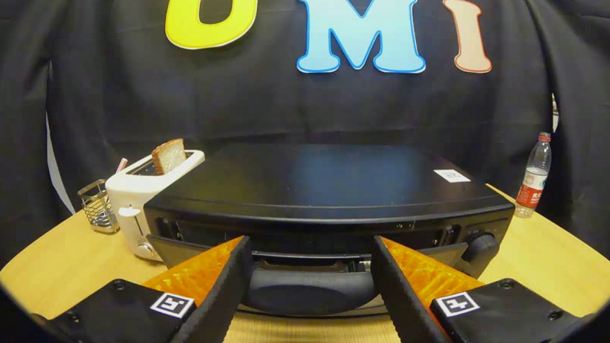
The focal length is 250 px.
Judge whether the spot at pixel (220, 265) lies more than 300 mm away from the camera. no
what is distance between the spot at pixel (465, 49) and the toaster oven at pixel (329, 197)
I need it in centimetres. about 72.3 cm
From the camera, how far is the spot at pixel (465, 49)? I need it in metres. about 0.547 m
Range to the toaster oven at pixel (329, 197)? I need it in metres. about 0.195 m
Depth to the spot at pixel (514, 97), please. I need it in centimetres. about 56.8 cm
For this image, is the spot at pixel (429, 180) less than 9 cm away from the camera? no
